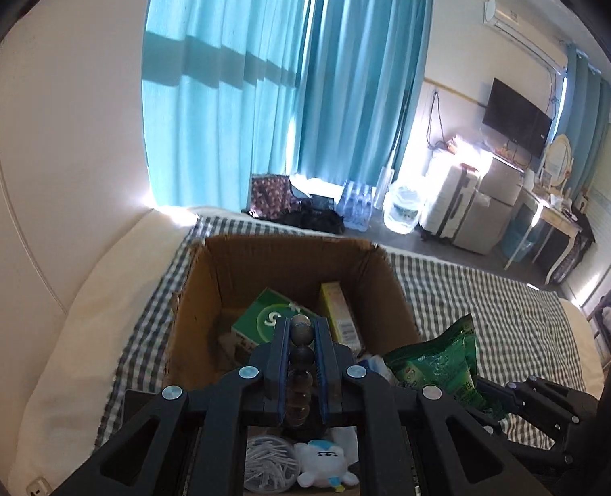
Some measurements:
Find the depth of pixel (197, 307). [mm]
about 238 mm
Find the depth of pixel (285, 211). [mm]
about 1522 mm
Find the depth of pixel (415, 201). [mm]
about 1583 mm
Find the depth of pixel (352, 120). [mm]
about 1748 mm
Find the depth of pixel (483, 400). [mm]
about 102 mm
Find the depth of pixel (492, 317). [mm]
about 403 mm
